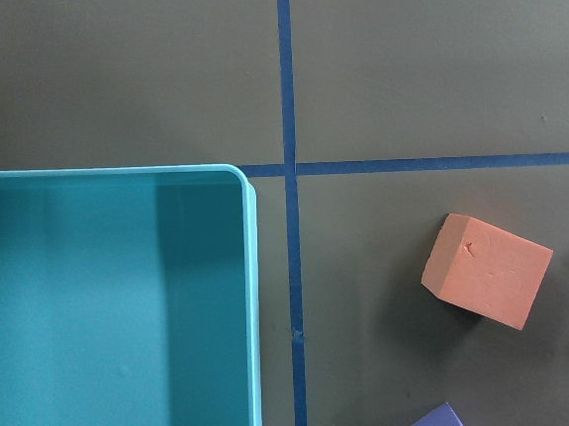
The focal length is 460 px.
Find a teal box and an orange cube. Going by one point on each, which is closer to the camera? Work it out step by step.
Teal box: pixel (129, 265), depth ≈ 37.0 cm
Orange cube: pixel (482, 268), depth ≈ 31.7 cm
Depths: 31.7 < 37.0
Answer: orange cube
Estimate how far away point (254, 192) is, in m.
0.371
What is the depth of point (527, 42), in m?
0.371
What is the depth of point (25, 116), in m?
0.369
